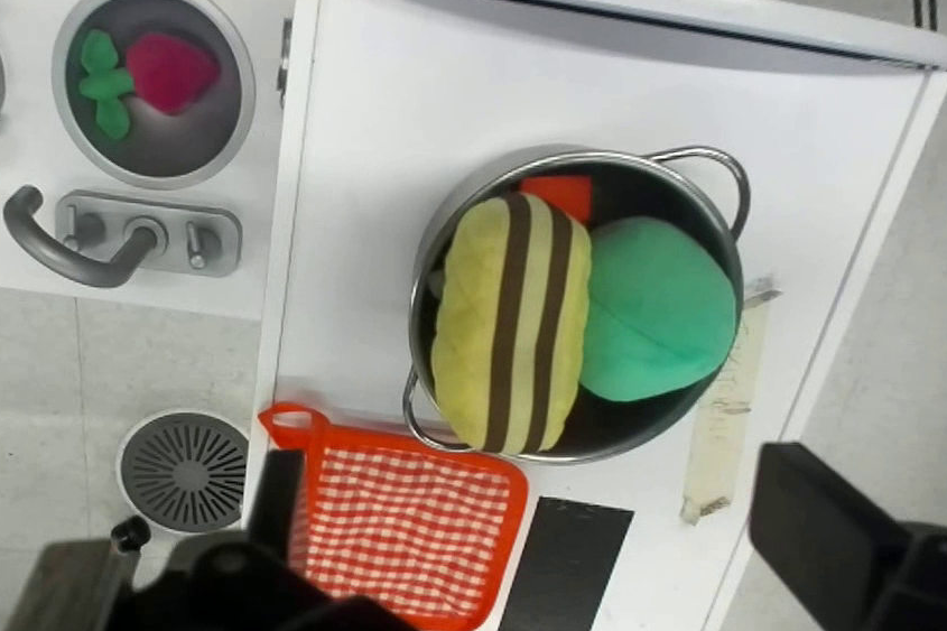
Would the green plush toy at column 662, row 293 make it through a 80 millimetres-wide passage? yep
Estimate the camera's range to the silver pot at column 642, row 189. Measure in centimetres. 29.7 centimetres
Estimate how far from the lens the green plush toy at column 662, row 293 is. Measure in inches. 11.2 inches
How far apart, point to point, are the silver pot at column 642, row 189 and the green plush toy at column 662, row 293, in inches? 1.6 inches
